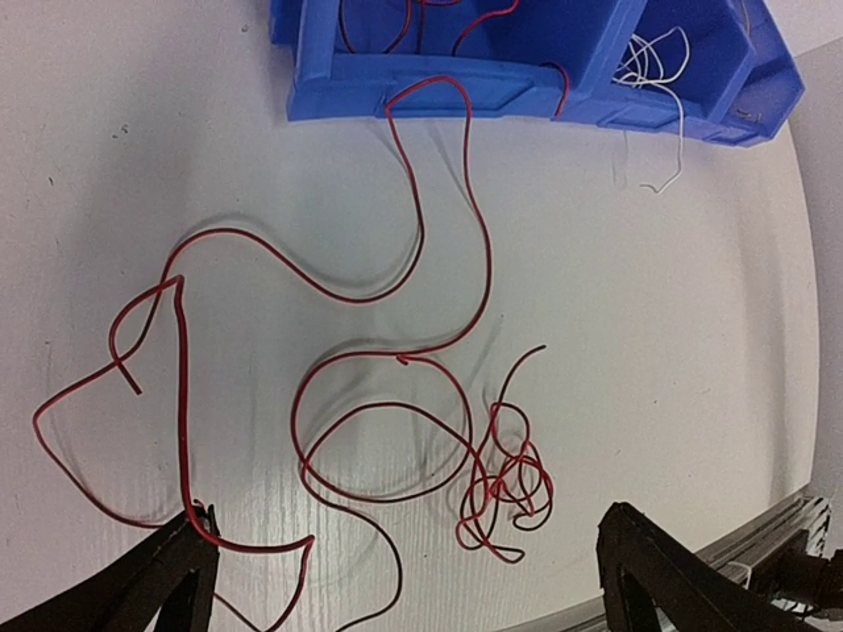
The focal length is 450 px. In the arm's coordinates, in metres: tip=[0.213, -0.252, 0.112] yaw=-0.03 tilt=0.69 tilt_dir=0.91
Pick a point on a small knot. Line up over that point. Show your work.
Small knot: at (507, 489)
Going straight down, the gripper lands at: (300, 448)
Offset right in the picture ≈ 0.112 m
Offset up in the picture ≈ -0.034 m
Picture right, in the arm's axes = (cos(yaw), sin(yaw)) = (cos(-0.03), sin(-0.03)) = (1.000, -0.030)
Picture up, in the arm's axes = (-sin(yaw), cos(yaw)) = (0.030, 1.000)
Move = offset right · picture right + offset up · picture up = 0.112 · (1.000, -0.030) + (-0.034) · (0.030, 1.000) = (0.111, -0.037) m
New position = tip + move = (0.213, -0.252) + (0.111, -0.037) = (0.324, -0.289) m
Distance to move = √(0.111² + (-0.037)²) = 0.117 m
Lined up already (within 0.02 m)? 0.117 ≥ 0.02, so no
